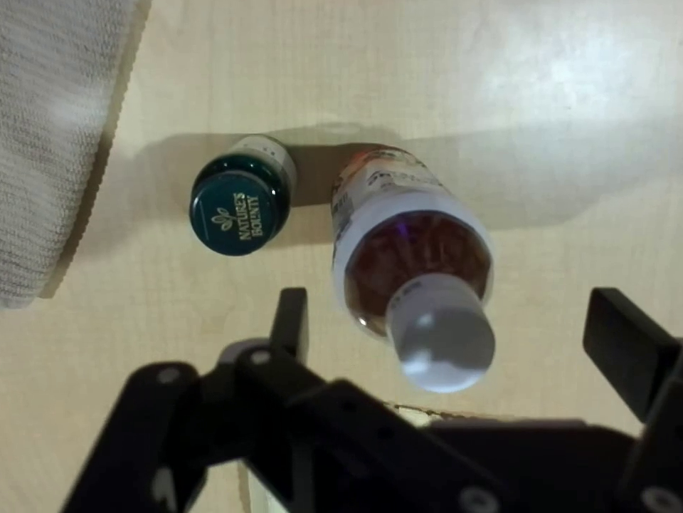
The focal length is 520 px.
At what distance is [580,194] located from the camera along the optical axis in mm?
355

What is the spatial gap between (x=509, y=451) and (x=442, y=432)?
0.47 inches

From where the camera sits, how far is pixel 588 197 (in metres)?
0.36

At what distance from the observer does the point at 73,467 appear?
16.56 inches

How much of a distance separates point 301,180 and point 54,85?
0.15 meters

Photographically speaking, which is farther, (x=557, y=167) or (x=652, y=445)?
(x=557, y=167)

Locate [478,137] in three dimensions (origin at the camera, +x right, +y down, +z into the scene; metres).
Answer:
(0.090, -0.078, 0.340)

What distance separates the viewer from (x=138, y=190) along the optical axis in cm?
34.6

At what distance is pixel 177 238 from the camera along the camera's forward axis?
35.8 cm

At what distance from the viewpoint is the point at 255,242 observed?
0.808 feet

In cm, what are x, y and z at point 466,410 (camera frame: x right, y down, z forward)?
(10.0, 12.2, 41.4)

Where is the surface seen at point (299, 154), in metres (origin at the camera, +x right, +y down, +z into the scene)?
(-0.027, -0.066, 0.341)

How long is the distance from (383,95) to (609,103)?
14.8 centimetres

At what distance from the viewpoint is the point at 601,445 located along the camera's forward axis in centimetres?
9.1

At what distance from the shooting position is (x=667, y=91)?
334mm

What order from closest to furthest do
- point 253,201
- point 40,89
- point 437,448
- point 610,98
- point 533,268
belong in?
point 437,448, point 253,201, point 40,89, point 610,98, point 533,268

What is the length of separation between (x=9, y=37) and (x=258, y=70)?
0.14 meters

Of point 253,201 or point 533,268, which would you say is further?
point 533,268

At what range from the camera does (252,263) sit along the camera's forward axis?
366mm

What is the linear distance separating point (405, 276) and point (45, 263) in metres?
0.27

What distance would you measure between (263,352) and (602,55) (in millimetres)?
313

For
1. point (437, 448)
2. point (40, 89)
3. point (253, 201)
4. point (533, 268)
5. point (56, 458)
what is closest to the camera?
point (437, 448)

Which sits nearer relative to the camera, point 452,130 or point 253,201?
point 253,201
